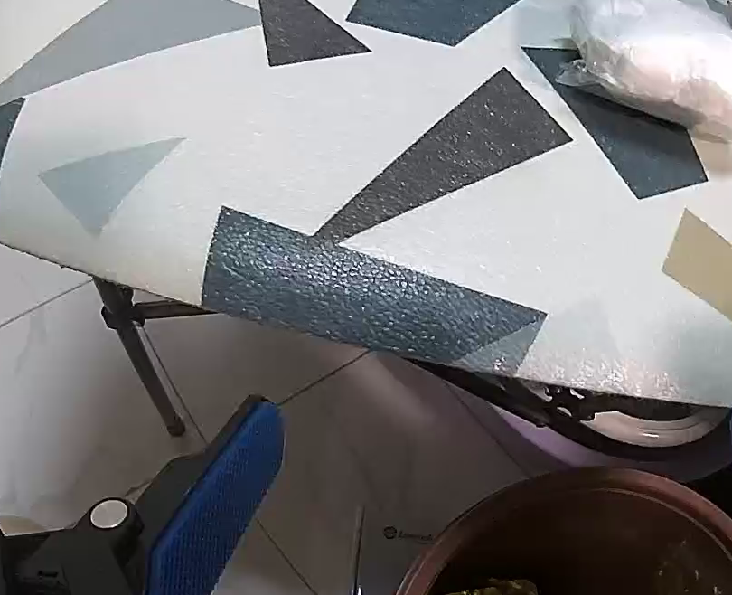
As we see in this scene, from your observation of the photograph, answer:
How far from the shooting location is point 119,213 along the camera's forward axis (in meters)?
0.194

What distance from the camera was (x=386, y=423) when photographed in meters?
0.692

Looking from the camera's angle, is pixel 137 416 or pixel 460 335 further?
pixel 137 416

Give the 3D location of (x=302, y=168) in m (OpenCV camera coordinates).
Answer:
(-0.026, -0.050, 0.215)

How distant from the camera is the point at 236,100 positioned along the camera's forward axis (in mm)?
234

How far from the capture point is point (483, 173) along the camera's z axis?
22.7 centimetres

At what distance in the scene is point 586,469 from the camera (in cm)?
31.8

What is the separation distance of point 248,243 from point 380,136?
0.259 feet

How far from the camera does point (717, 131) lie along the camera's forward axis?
0.876 feet

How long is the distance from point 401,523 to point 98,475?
1.216 feet

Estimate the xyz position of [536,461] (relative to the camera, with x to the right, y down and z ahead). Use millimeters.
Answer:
(209, 214, 670)

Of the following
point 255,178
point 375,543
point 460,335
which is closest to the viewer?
point 460,335

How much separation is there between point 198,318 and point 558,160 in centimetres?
60.6

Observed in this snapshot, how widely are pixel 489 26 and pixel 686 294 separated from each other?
0.207 metres

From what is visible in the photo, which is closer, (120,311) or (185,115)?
(185,115)

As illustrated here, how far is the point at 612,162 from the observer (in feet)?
0.802

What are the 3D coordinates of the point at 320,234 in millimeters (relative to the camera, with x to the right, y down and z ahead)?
(-17, -22, 198)

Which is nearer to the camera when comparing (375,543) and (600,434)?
(600,434)

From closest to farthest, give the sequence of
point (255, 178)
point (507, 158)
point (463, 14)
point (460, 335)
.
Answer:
point (460, 335)
point (255, 178)
point (507, 158)
point (463, 14)

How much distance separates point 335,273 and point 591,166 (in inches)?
5.34

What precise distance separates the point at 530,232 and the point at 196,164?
0.442 feet

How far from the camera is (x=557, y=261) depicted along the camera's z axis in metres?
0.203

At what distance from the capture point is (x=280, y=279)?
189 mm
